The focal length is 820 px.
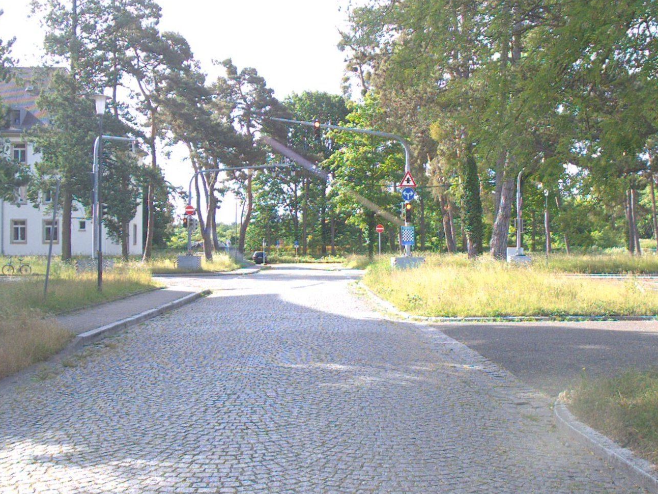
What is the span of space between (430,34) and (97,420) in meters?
4.72

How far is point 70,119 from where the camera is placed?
50872 mm

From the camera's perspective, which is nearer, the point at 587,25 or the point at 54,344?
the point at 587,25

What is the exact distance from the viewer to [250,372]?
10.1m

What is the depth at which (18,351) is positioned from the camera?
11176 mm

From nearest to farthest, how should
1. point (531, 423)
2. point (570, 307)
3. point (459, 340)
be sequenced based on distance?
1. point (531, 423)
2. point (459, 340)
3. point (570, 307)

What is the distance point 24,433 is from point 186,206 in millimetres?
47847

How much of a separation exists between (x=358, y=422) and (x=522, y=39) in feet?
15.3

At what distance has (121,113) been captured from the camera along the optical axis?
5191 centimetres

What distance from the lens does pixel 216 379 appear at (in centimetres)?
962

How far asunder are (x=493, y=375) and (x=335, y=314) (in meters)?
8.56

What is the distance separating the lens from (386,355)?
1198 centimetres

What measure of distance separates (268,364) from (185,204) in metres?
48.6

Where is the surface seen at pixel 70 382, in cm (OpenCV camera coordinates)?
(-312, 156, 996)

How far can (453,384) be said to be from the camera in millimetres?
9557

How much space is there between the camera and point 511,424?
7.49m

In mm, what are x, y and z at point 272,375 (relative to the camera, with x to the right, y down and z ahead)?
(-686, 1472, 9901)

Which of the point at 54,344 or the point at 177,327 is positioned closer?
the point at 54,344

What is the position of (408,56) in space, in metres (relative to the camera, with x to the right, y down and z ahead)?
(0.93, -2.12, 9.59)

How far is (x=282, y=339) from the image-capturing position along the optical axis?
544 inches

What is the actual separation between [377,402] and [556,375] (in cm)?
313

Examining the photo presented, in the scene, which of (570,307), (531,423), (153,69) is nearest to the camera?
(531,423)

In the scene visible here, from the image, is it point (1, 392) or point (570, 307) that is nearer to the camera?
point (1, 392)
